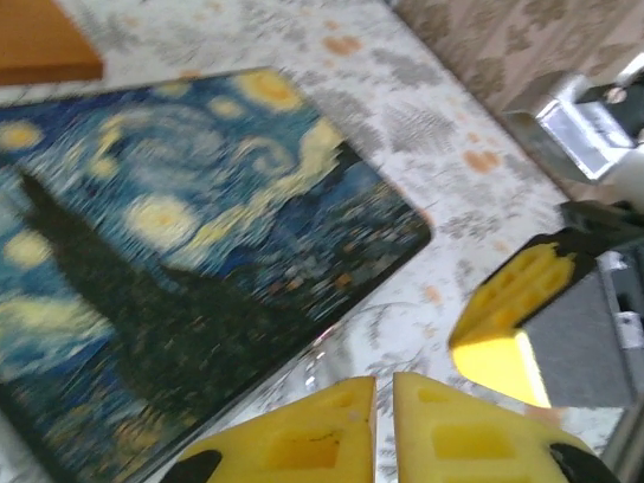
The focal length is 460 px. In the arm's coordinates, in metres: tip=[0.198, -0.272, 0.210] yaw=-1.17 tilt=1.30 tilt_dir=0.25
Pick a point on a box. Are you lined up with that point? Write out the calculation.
Box: pixel (36, 32)
Going straight down, the gripper lands at: (385, 396)
Offset right in the image ≈ -0.207 m
Offset up in the image ≈ 0.304 m
Image right, in the arm's axes = (cos(yaw), sin(yaw)) = (cos(-1.17), sin(-1.17)) = (0.390, -0.921)
Image up, in the arm's axes = (-sin(yaw), cos(yaw)) = (0.921, 0.390)
Move = offset right · image right + offset up · image up = -0.207 · (0.390, -0.921) + 0.304 · (0.921, 0.390) = (0.199, 0.309) m
New position = tip + move = (0.198, -0.272) + (0.199, 0.309) = (0.397, 0.037) m
Distance to move = √(0.199² + 0.309²) = 0.368 m
Lined up (within 0.02 m)? 0.368 ≥ 0.02, so no
